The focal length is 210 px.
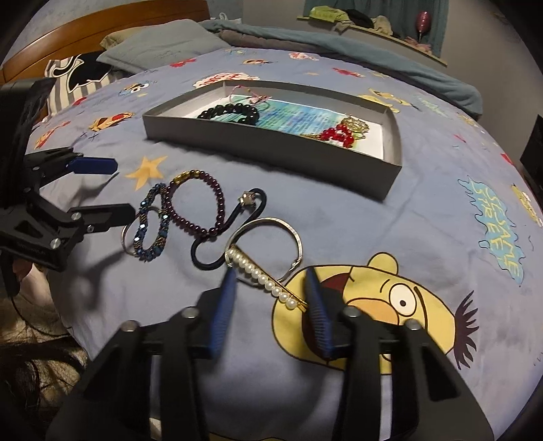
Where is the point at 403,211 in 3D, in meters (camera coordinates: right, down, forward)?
(0.108, -0.009, 0.144)

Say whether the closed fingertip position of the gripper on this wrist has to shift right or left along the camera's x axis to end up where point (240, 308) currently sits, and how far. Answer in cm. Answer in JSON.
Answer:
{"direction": "left", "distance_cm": 1.8}

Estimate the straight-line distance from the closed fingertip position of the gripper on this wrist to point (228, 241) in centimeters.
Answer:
3.8

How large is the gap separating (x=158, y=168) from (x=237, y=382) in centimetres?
20.2

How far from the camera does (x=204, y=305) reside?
0.087 m

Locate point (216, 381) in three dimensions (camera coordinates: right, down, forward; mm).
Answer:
(-30, 89, 90)

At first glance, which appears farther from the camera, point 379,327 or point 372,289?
point 372,289

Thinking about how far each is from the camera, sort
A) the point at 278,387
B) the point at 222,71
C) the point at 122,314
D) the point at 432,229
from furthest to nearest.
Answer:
1. the point at 222,71
2. the point at 432,229
3. the point at 122,314
4. the point at 278,387

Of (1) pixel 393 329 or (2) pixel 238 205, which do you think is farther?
(2) pixel 238 205

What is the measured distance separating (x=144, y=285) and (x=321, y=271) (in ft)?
0.401

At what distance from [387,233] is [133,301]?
185 mm

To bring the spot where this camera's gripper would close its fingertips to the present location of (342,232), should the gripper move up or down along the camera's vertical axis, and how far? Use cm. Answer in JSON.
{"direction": "up", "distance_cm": 3.0}

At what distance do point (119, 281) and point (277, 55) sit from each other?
1014mm

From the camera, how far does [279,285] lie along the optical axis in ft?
0.390

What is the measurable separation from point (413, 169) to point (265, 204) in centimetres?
17.9

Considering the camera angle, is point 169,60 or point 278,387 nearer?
point 278,387

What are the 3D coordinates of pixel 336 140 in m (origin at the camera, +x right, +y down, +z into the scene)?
(0.078, -0.094, 0.219)

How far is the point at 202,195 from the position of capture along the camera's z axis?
0.163m

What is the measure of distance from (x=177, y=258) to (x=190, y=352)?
87mm

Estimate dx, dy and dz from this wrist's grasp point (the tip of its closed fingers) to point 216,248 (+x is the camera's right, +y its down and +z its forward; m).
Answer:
(-0.036, -0.019, 0.008)

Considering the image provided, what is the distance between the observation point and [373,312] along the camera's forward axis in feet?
0.346

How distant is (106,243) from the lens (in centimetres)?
14.6

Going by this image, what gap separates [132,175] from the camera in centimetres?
18.9

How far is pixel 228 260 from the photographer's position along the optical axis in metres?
0.131

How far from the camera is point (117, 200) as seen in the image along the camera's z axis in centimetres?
17.1

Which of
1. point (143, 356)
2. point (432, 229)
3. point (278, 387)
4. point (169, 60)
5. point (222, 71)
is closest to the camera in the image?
point (143, 356)

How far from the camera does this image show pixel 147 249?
0.142 metres
